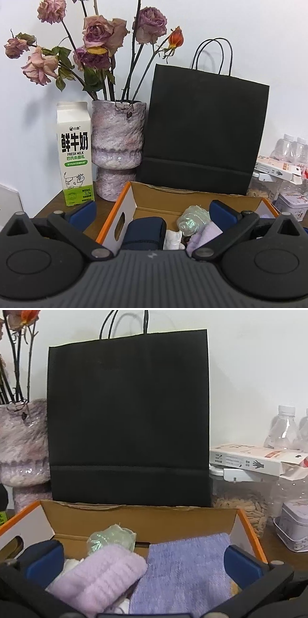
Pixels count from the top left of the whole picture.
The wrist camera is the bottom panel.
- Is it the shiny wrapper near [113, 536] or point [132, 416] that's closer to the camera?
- the shiny wrapper near [113, 536]
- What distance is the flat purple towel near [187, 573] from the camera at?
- around 22.6 cm
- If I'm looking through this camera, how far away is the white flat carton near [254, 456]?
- around 32.6 cm
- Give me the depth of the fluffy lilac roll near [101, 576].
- around 21.0 cm
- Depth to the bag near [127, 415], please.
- around 34.9 cm
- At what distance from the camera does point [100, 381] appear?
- around 34.5 cm
